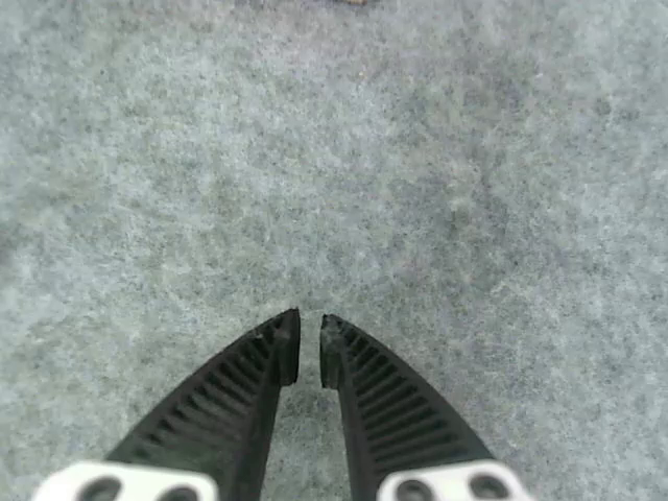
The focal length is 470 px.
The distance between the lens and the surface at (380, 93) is 14.8 cm.
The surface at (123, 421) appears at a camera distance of 13.0 cm.
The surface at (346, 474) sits 13.7 cm from the camera.
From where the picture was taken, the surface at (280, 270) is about 13.9 cm away.
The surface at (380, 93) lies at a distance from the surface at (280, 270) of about 6.4 cm.
